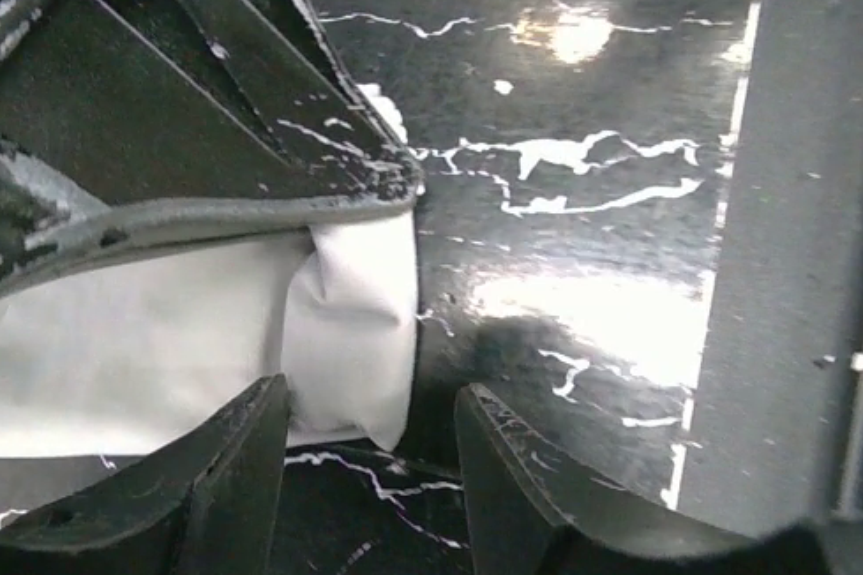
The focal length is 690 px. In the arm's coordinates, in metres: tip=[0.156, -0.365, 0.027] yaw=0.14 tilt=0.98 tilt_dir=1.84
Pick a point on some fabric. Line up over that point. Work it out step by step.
Fabric: pixel (103, 362)
Spot straight below the gripper: (377, 399)
Offset right in the image ≈ -0.073 m
Offset up in the image ≈ 0.008 m
Image right, in the arm's axes = (cos(yaw), sin(yaw)) = (cos(0.14), sin(0.14)) = (0.990, 0.140)
Image up, in the arm's axes = (-sin(yaw), cos(yaw)) = (-0.140, 0.990)
Move = offset right × image right + offset up × image up = -0.073 × (0.990, 0.140) + 0.008 × (-0.140, 0.990) = (-0.073, -0.002) m
Goal = tip + move = (0.156, -0.365) + (-0.073, -0.002) = (0.083, -0.367) m
Length of the move = √((-0.073)² + (-0.002)²) = 0.073 m
Already lined up (within 0.02 m)? 0.073 ≥ 0.02, so no
